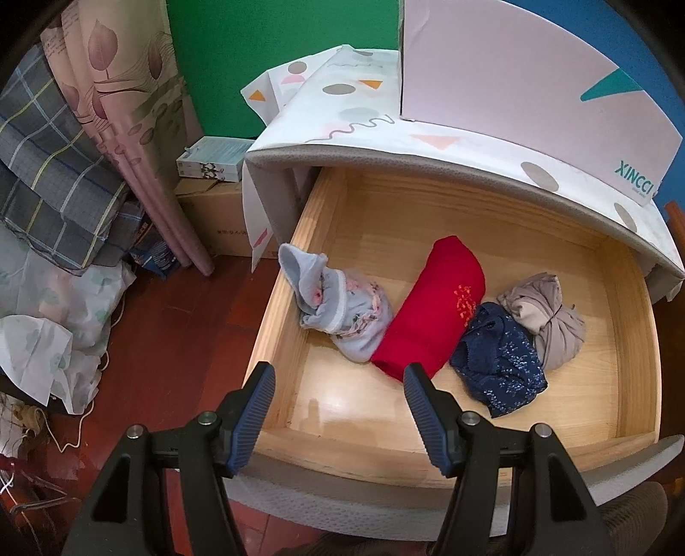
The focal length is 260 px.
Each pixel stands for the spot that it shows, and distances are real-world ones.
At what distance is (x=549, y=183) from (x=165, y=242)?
2.391ft

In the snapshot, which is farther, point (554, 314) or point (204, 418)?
point (554, 314)

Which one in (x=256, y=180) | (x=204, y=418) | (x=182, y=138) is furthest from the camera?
(x=182, y=138)

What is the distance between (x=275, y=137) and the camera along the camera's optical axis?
0.511 feet

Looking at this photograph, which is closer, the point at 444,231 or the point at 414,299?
the point at 414,299

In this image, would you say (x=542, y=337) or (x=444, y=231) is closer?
(x=542, y=337)

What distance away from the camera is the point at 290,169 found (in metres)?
0.183

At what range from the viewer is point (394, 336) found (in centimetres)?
19.4

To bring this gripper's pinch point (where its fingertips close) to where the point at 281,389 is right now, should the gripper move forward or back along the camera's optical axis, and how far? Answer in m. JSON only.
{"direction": "forward", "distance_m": 0.051}

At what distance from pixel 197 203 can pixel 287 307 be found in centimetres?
47.9

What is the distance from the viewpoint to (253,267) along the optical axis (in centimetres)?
33.3

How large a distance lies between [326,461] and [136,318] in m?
0.784

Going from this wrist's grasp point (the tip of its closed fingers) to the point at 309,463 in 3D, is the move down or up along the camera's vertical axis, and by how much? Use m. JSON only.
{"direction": "down", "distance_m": 0.059}

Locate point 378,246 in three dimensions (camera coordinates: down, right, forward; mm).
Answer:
(-51, 42, 273)

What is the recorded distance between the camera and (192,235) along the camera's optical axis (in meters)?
0.516

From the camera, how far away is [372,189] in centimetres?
29.9

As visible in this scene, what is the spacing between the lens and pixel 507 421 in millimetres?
182

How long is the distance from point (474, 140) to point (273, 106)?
0.342 metres

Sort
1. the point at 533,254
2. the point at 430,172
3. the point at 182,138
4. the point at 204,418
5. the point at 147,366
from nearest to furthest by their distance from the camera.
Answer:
1. the point at 204,418
2. the point at 430,172
3. the point at 533,254
4. the point at 182,138
5. the point at 147,366

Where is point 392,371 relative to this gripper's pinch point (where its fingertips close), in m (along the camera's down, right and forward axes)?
(0.026, 0.043, 0.072)

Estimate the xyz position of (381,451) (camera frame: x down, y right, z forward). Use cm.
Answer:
(12.2, 3.3, 17.7)

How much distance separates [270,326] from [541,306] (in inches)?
8.86

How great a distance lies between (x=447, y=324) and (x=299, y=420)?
0.462ft

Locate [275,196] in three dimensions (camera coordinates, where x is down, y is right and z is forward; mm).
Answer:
(-78, -50, 195)

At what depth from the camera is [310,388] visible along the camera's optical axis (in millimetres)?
213

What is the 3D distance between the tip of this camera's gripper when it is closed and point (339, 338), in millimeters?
71

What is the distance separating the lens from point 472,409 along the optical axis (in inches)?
7.52
